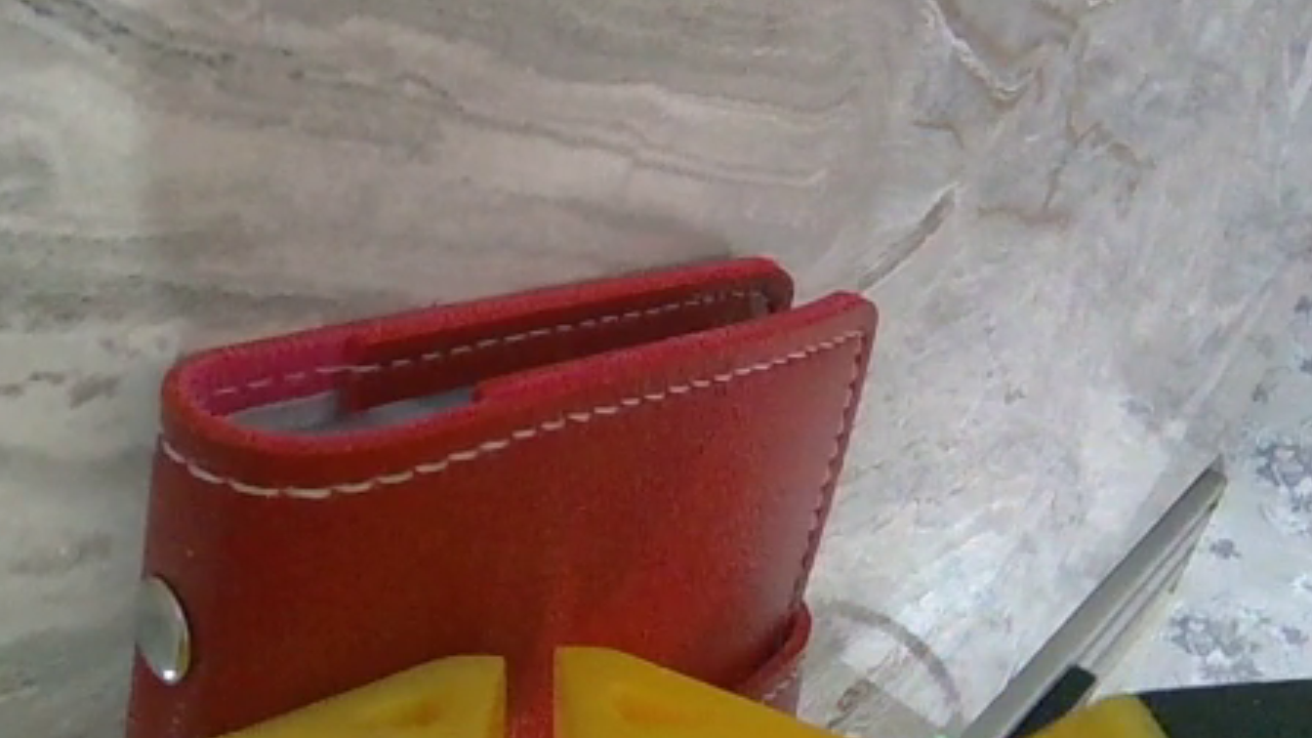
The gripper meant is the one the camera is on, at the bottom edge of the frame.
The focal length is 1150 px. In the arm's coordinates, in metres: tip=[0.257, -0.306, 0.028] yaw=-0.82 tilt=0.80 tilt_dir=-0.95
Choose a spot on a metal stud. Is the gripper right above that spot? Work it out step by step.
Metal stud: pixel (162, 622)
Where the gripper would land: (391, 606)
Gap right in the picture ~ -0.023 m
Gap up in the picture ~ 0.020 m
Picture right, in the arm's axes = (cos(yaw), sin(yaw)) = (cos(-0.82), sin(-0.82)) = (0.682, -0.731)
Picture up, in the arm's axes = (-sin(yaw), cos(yaw)) = (0.731, 0.682)
Move = gap right * picture right + gap up * picture up = -0.023 * (0.682, -0.731) + 0.020 * (0.731, 0.682) = (-0.001, 0.030) m
Goal = tip + move = (0.257, -0.306) + (-0.001, 0.030) = (0.256, -0.276) m
Length of the move = sqrt((-0.001)**2 + 0.030**2) = 0.030 m
Lined up (within 0.02 m)? 0.030 >= 0.02, so no
